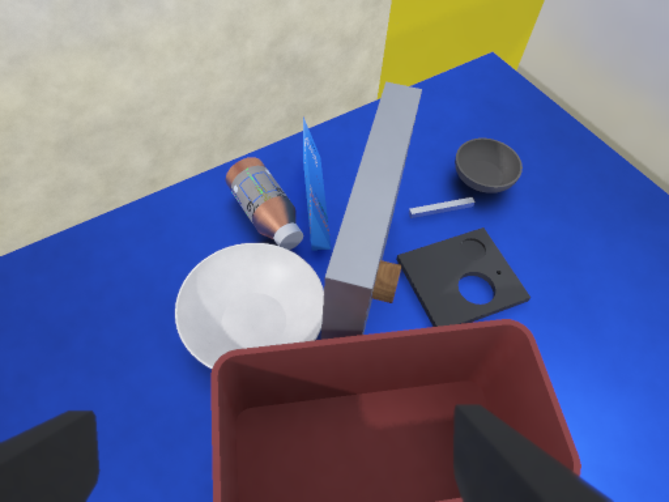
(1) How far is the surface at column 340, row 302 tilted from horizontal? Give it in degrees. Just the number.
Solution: 90
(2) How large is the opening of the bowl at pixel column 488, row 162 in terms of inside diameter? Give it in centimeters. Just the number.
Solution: 7.7
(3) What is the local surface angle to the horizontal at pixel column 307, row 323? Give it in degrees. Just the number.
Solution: 40
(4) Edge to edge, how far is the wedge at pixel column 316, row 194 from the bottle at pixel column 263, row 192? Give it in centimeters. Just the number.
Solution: 0.9
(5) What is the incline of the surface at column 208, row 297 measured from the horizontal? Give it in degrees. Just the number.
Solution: 36
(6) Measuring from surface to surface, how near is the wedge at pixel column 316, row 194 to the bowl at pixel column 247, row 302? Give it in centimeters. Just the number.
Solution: 3.6
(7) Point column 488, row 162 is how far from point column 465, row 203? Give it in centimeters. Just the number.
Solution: 8.4
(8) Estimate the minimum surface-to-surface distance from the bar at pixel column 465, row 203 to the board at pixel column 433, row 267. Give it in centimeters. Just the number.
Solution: 3.8
